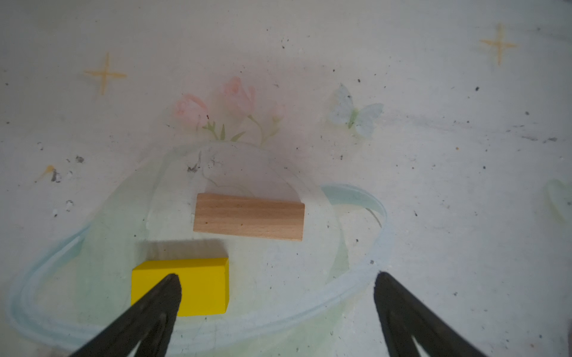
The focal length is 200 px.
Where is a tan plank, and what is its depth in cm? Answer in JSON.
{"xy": [225, 214], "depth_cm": 13.8}
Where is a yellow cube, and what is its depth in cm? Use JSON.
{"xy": [203, 274], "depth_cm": 13.3}
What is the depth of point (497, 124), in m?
0.172
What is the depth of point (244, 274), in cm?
15.0
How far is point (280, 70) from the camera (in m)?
0.162
